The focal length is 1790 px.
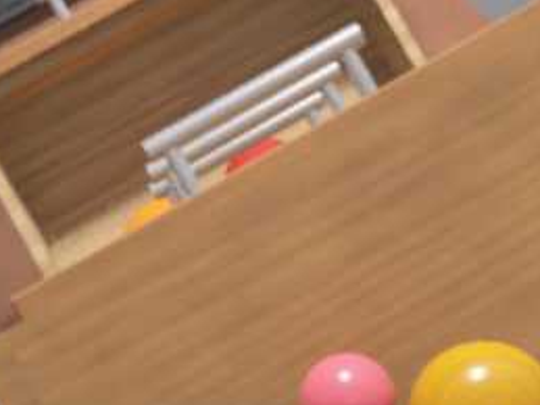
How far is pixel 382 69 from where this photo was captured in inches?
48.20

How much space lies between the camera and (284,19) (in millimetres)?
1223

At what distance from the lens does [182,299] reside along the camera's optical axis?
76.0 centimetres

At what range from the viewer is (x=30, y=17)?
4.418 ft

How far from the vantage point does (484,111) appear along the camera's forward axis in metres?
0.773

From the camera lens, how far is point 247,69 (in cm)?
121.9

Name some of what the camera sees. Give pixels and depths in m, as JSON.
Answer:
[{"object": "ball", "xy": [347, 401], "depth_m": 0.721}]

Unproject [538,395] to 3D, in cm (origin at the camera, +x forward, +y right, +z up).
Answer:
(71.3, 10.7, -7.7)

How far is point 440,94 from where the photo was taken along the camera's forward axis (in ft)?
2.535

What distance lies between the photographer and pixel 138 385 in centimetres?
75.6
